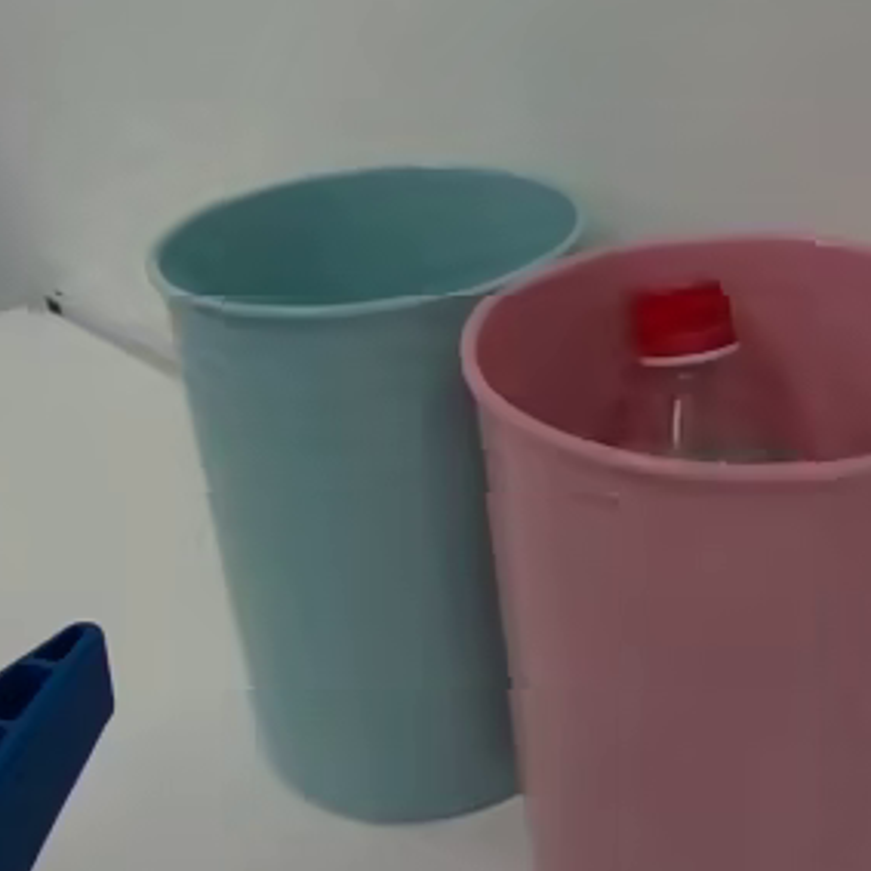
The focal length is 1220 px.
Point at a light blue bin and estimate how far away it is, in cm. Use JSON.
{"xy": [337, 429], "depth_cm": 40.3}
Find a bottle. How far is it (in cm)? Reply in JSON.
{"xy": [690, 380], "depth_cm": 41.6}
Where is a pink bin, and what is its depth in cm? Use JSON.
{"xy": [752, 770], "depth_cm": 32.2}
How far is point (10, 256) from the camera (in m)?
1.03
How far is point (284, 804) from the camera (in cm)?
48.9
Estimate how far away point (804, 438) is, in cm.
42.6
